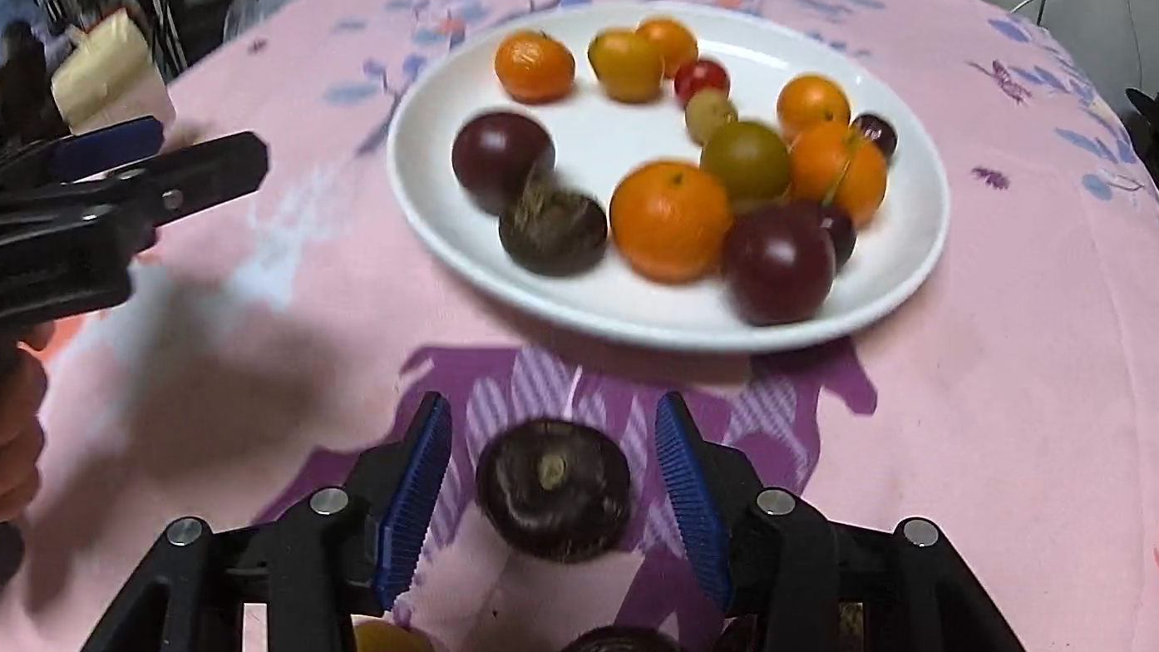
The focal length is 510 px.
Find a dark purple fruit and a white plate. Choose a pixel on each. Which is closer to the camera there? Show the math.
Dark purple fruit: pixel (499, 149), depth ~ 19.0 cm
White plate: pixel (600, 137), depth ~ 24.7 cm
Depths: 19.0 < 24.7
Closer to the camera: dark purple fruit
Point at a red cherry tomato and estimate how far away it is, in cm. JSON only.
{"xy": [702, 74], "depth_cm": 23.8}
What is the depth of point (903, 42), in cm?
32.7
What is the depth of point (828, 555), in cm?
6.0
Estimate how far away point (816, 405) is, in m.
0.151
